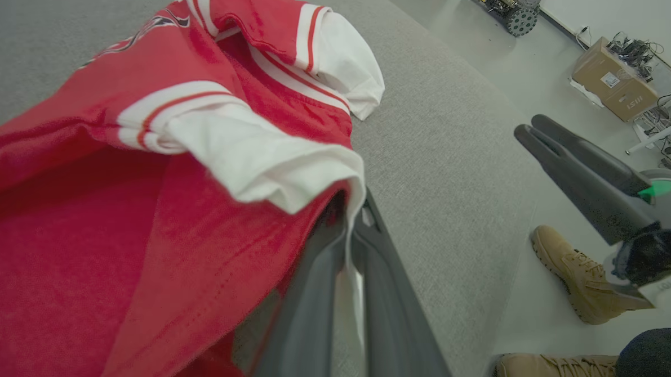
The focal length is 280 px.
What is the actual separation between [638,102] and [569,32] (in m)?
1.343

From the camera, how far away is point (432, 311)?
0.185m

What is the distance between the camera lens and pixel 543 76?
174.8 centimetres

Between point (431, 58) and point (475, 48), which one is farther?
point (475, 48)

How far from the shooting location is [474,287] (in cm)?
21.6

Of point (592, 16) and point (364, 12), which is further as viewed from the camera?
point (592, 16)

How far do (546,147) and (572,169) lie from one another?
0.71 inches

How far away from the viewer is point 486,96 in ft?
1.279

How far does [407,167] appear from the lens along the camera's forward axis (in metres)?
0.235

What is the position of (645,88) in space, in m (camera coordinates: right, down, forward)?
(2.111, -0.677, 1.677)

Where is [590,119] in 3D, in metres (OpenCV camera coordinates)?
(1.649, -0.447, 1.658)

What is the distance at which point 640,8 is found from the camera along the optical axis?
215.0 cm

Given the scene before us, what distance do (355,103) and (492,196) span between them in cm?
16.9

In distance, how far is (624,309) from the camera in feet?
2.037

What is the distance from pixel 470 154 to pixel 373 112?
12.0cm

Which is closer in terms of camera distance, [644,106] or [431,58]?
[431,58]

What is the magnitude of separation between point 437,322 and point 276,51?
0.212 meters

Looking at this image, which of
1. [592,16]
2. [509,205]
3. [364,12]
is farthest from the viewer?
[592,16]

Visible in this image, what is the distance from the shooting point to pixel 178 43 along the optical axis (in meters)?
0.131

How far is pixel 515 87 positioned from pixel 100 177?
1.875 m

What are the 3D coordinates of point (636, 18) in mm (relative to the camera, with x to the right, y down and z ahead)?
(2765, -1553, 2203)

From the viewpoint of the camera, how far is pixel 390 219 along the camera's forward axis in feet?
0.657

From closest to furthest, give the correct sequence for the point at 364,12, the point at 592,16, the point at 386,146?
the point at 386,146
the point at 364,12
the point at 592,16
